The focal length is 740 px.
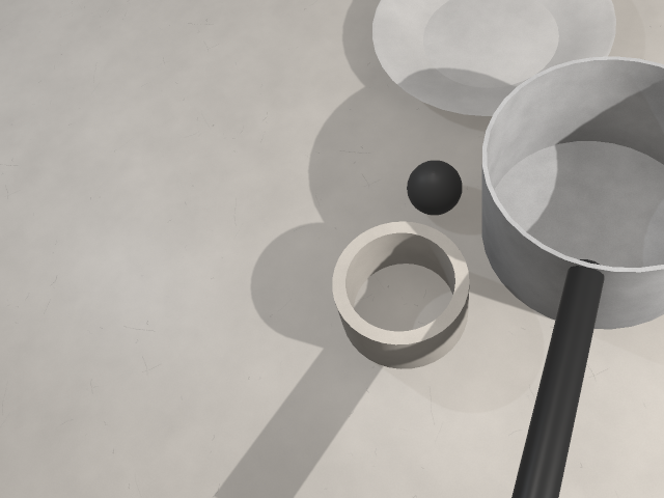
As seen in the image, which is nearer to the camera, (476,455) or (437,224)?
(476,455)

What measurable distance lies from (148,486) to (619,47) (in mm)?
524

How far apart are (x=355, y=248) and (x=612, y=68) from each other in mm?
223

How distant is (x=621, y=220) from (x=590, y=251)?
0.04 m

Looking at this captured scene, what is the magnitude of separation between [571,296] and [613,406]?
0.11 meters

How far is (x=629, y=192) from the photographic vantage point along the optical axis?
0.57 metres

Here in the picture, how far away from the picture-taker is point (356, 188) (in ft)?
2.00

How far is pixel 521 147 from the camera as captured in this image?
1.903 ft

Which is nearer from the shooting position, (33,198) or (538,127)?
(538,127)

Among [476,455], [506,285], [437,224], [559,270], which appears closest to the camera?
[559,270]

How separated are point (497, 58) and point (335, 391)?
32.8 cm

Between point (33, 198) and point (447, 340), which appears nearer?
point (447, 340)

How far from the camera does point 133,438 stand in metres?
0.54

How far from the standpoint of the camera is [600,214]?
1.845ft

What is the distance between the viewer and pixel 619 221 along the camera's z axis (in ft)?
1.83

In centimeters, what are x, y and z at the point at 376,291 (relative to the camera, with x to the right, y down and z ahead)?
(3.4, 3.2, 56.3)

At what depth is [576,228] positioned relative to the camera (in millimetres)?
559

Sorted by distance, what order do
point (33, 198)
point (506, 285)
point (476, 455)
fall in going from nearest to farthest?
point (476, 455)
point (506, 285)
point (33, 198)

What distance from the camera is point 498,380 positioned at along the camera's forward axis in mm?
517

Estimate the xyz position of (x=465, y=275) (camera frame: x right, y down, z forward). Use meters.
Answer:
(0.091, 0.018, 0.506)

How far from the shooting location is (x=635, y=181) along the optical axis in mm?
571

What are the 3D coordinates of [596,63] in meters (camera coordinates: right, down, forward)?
(0.187, -0.131, 0.522)

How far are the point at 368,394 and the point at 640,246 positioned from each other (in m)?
0.23
